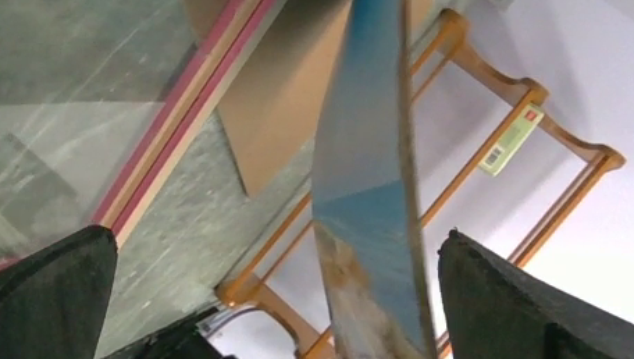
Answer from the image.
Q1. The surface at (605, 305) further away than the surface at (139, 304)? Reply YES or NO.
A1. YES.

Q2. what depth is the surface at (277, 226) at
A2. 88.1 cm.

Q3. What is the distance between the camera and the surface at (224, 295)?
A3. 81.5 cm.

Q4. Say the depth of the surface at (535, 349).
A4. 8.9 cm.

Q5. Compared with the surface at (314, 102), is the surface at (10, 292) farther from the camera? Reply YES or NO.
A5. NO.

